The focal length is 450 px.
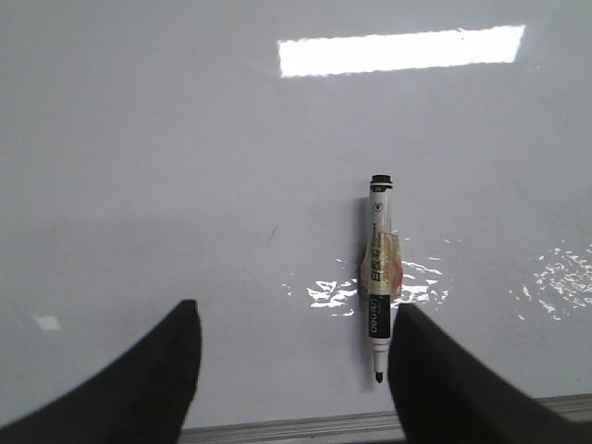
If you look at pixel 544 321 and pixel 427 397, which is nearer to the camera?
pixel 427 397

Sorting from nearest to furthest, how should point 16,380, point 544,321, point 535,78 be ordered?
1. point 16,380
2. point 544,321
3. point 535,78

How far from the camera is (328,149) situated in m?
0.34

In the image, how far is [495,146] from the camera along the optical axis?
13.83 inches

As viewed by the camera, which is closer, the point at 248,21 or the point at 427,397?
the point at 427,397

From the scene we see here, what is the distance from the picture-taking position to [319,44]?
35.4 centimetres

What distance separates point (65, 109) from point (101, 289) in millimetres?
132

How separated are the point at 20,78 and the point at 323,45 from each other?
8.83 inches

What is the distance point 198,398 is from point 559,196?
11.81 inches

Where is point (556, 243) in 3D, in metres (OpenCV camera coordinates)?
(0.193, 0.030, 0.342)

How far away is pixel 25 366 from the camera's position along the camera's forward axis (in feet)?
0.99

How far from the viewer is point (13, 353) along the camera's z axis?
30.4 centimetres

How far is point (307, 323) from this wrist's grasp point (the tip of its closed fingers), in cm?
21.1

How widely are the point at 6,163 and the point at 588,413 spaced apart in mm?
445

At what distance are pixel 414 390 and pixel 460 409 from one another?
21 millimetres

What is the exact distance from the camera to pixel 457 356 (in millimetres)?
87

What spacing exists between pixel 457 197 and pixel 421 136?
0.05 metres

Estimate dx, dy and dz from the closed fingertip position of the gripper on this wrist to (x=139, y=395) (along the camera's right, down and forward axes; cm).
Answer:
(-2.4, -0.3, -4.4)

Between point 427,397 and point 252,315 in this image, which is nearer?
point 427,397

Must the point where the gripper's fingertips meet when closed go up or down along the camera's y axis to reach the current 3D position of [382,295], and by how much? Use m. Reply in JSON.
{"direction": "down", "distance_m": 0.028}

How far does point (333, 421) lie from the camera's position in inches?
12.23

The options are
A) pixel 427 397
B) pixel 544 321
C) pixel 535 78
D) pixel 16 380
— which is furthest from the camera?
pixel 535 78

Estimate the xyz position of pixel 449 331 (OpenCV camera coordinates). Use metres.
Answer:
(0.109, 0.091, 0.328)

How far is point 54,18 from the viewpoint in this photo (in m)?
0.34

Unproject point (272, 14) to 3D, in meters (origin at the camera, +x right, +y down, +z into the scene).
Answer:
(-0.019, -0.147, 0.356)

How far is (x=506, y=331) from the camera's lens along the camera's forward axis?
0.33 m

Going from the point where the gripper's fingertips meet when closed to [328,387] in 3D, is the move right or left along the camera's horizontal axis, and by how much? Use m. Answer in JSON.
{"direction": "right", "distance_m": 0.023}
